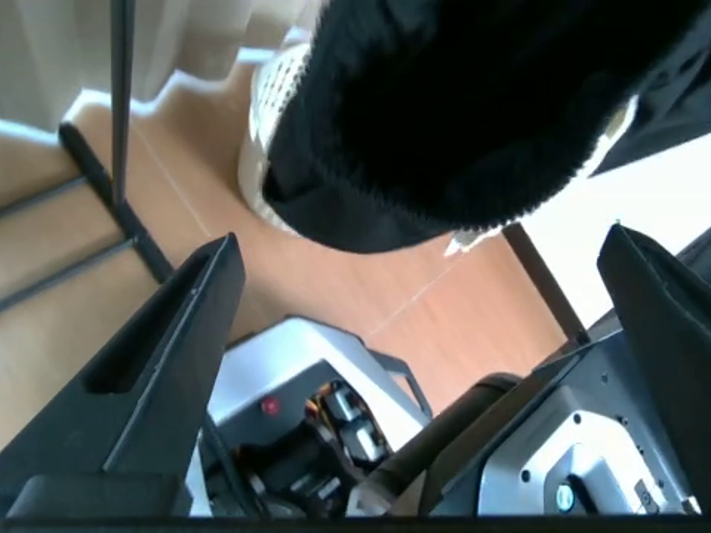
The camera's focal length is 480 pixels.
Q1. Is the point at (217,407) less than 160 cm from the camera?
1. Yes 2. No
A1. 1.

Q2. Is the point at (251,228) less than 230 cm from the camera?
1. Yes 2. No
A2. 1.

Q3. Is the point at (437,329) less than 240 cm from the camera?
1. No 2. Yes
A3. 2.

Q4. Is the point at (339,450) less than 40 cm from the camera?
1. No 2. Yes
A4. 1.

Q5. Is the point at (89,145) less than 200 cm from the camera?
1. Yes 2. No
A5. 1.

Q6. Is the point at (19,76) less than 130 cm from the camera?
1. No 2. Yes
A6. 2.

